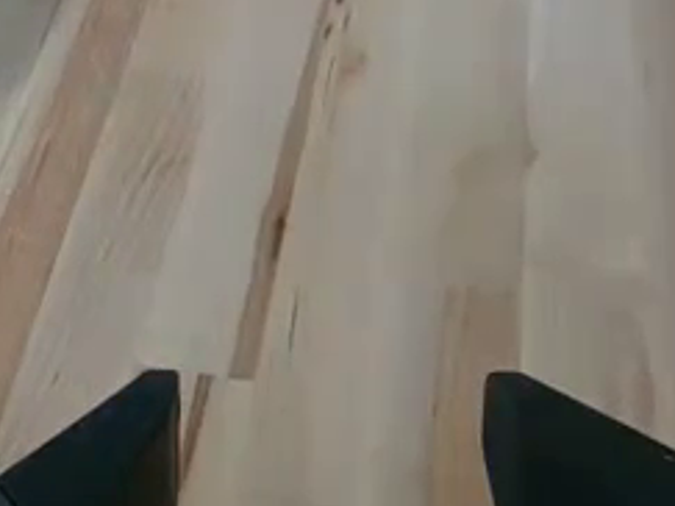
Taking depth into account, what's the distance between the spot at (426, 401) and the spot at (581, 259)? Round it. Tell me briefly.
The distance is about 8 cm.

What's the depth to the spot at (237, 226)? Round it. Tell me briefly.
35 cm from the camera.

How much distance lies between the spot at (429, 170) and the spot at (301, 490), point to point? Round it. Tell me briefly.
Around 14 cm.

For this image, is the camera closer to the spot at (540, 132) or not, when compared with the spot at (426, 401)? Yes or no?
no

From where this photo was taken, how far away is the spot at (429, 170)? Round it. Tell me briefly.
Approximately 37 cm.

